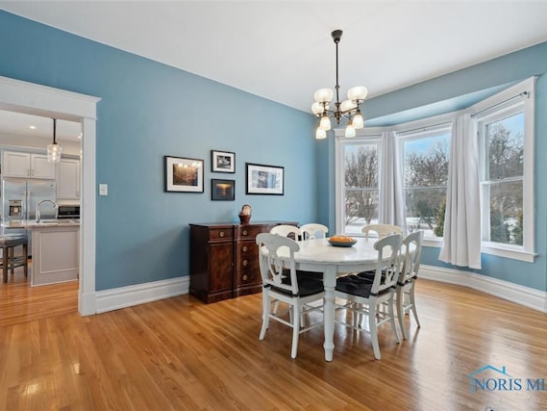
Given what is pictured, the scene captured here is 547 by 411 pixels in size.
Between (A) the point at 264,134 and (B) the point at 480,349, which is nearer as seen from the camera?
(B) the point at 480,349

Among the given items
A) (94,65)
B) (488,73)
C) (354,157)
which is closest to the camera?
(94,65)

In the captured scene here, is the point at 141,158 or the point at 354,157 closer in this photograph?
the point at 141,158

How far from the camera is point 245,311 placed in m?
2.99

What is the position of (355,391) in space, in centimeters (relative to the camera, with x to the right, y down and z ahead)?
(50, 115, 172)

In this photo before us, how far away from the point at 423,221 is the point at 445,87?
199 centimetres

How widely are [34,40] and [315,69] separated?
3.00 m

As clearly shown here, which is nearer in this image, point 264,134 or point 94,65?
point 94,65

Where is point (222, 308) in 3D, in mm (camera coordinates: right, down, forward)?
(-576, 1151, 3052)

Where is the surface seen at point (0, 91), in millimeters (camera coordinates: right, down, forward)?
(-2423, -1005, 2347)

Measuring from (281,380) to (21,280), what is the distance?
4.36 m

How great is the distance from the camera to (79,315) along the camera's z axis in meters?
2.77

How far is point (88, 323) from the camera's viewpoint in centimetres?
259

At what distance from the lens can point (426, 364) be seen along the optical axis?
79.4 inches

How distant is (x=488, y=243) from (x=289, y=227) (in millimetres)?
2764

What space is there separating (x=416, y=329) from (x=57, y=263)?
15.4 feet

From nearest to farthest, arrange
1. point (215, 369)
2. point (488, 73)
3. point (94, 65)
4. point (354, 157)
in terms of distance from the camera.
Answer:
point (215, 369) < point (94, 65) < point (488, 73) < point (354, 157)

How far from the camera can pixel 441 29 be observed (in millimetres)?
2786

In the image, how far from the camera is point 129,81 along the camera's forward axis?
121 inches

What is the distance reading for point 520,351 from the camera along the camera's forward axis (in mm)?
2198

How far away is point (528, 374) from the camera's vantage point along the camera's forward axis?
1.91m

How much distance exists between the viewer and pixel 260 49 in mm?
3067

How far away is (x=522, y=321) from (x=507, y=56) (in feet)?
9.62
